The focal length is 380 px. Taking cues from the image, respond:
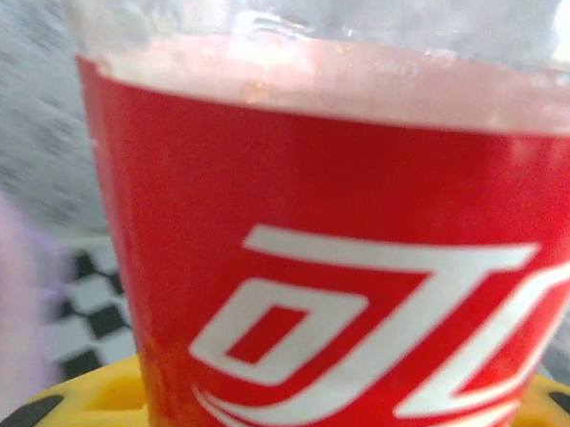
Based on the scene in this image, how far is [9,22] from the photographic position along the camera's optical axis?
0.33m

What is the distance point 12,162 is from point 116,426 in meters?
0.48

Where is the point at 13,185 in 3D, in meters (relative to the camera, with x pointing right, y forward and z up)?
(-0.323, 0.455, 0.033)

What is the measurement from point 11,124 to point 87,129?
0.07 metres

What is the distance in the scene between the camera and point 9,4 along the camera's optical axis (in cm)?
32.2

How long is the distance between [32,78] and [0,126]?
0.07 metres

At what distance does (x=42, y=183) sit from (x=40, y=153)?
0.158 ft

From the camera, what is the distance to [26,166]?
0.44 metres

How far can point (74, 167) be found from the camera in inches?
18.42

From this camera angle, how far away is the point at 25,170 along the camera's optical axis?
44.7 cm

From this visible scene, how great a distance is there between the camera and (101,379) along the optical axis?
0.236 feet

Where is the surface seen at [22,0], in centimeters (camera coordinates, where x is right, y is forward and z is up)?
(-22.1, 32.3, 18.0)

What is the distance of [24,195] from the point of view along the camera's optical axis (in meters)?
0.47

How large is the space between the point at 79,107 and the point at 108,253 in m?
0.18

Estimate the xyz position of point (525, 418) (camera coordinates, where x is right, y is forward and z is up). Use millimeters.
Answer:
(39, 60, -33)

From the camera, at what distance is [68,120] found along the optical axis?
0.42m

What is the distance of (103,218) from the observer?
1.818 feet
